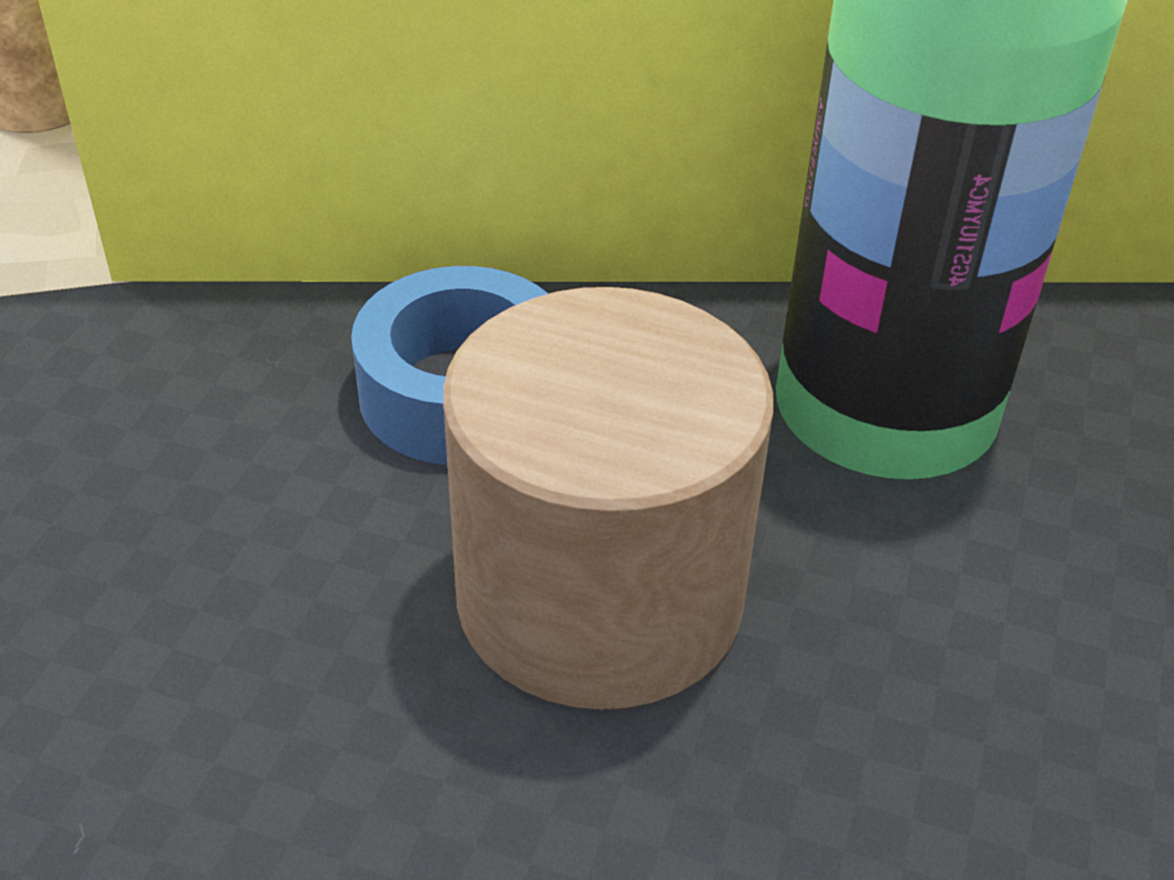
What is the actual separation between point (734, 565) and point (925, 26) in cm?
10.3

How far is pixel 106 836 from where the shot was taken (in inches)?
10.22

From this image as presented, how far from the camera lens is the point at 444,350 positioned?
0.36 m

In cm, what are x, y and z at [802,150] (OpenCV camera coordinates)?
(5.2, -7.1, 35.2)

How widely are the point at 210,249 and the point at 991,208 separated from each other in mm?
196

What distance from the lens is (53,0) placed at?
1.051ft

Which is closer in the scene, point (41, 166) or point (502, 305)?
point (502, 305)

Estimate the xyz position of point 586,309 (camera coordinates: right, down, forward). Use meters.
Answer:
(0.000, -0.025, 0.277)

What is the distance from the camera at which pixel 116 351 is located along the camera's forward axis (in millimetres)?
355

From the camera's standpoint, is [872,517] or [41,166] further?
[41,166]

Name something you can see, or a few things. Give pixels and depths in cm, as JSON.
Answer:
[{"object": "cylinder", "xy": [604, 492], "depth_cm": 24.2}]

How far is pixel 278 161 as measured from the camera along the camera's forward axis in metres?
0.35

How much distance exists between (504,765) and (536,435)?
66 mm

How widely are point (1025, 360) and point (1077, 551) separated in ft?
0.21

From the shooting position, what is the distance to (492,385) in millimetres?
261

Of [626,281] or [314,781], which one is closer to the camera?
[314,781]

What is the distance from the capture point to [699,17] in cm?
32.7

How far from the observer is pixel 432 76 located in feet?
1.10
